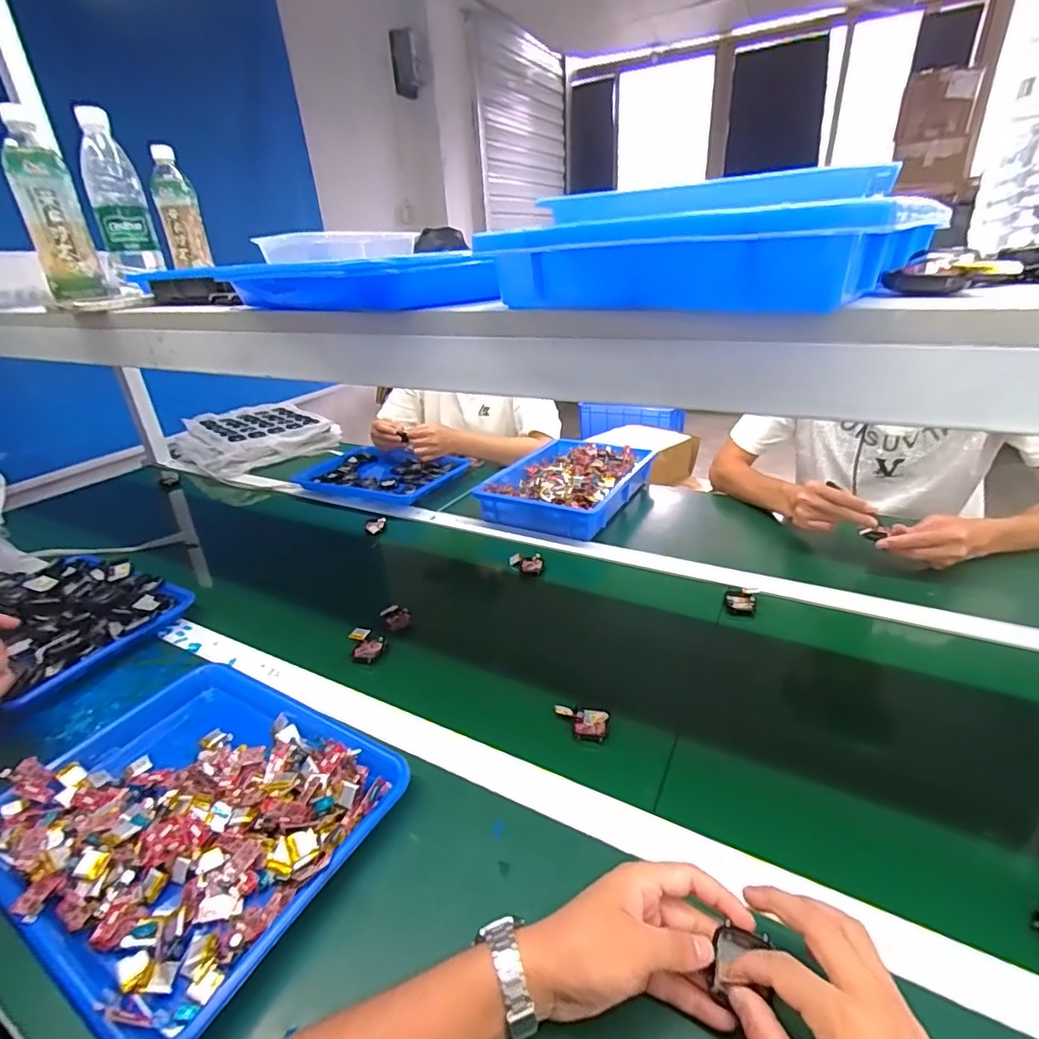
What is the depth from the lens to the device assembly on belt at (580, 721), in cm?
57.1
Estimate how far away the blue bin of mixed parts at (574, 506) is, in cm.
108.5
